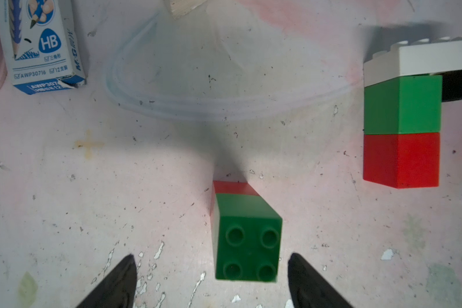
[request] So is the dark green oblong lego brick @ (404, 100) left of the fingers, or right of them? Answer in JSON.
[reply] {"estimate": "right"}
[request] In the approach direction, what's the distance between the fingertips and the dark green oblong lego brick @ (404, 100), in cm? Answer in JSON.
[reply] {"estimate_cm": 8.0}
